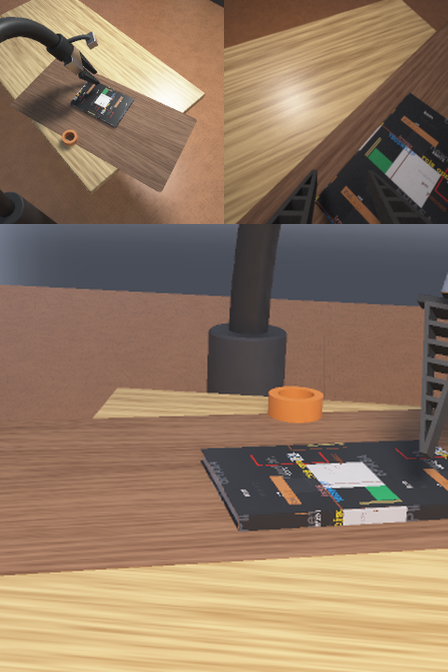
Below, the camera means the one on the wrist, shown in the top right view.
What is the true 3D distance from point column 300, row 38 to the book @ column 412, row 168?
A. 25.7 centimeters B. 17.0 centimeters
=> A
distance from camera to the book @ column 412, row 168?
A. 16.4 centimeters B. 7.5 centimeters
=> A
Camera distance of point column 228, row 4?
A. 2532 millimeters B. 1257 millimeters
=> B
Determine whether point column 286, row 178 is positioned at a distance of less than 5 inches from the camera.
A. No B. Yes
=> A
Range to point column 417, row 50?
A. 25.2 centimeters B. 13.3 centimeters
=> A
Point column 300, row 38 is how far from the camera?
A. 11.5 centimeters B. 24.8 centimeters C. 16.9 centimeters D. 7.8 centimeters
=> B
